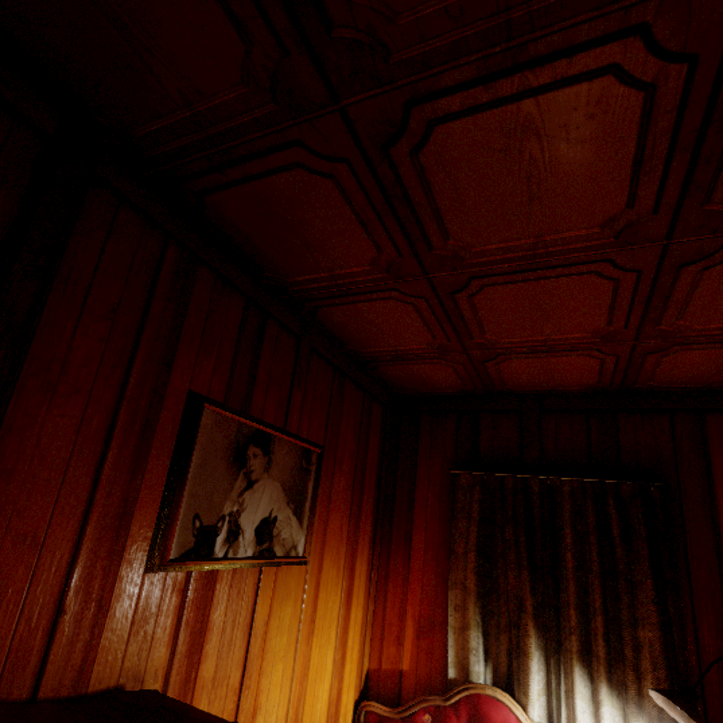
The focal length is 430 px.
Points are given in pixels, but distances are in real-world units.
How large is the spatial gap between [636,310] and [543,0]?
142 centimetres

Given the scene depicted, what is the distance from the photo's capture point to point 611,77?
1036 millimetres

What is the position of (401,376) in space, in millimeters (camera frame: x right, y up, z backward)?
(284, -113, -3082)

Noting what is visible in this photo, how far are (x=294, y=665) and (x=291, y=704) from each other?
18cm

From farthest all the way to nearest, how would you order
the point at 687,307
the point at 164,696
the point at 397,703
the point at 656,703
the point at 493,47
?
the point at 397,703
the point at 656,703
the point at 687,307
the point at 164,696
the point at 493,47

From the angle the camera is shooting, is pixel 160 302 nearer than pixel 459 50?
No

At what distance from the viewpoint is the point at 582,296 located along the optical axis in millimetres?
1888

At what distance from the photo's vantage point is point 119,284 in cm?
138

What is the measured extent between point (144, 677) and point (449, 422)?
2476 millimetres

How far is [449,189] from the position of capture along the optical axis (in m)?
1.40

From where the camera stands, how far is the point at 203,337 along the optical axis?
1.70 m

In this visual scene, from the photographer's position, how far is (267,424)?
2.02m

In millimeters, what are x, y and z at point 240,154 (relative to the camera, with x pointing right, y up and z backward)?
(-375, 634, -1352)

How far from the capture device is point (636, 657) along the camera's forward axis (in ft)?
7.50

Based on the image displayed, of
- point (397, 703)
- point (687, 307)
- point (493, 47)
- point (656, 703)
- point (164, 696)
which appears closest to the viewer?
point (493, 47)

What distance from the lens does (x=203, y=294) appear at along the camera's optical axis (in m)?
1.72

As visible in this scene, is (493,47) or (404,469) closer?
(493,47)

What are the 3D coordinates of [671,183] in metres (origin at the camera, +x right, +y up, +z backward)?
(0.89, 0.51, -1.29)

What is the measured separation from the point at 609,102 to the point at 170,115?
45.4 inches

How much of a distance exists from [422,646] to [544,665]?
77 centimetres

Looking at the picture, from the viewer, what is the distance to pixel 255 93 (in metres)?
1.16

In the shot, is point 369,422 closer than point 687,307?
No

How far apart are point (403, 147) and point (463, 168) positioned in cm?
20
